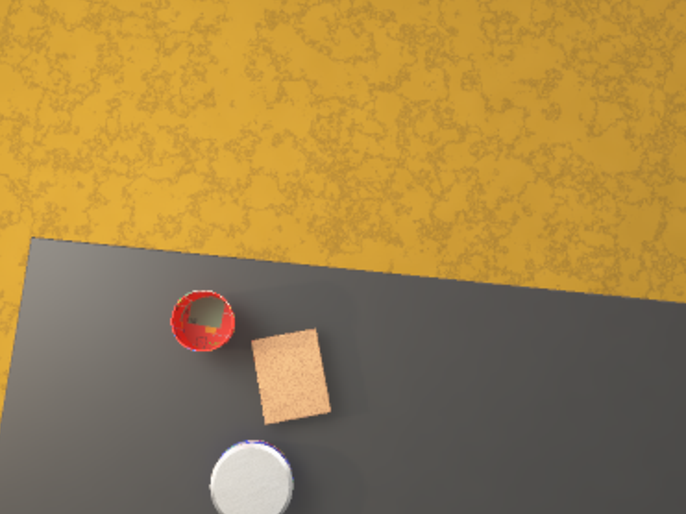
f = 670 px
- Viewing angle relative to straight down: 9°
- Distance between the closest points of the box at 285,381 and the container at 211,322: 0.9 inches
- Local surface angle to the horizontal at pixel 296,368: 0°
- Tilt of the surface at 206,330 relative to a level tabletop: 0°
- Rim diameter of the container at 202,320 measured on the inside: 2.4 inches
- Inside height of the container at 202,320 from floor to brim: 2.0 inches
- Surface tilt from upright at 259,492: 90°
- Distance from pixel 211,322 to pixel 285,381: 4.1 inches
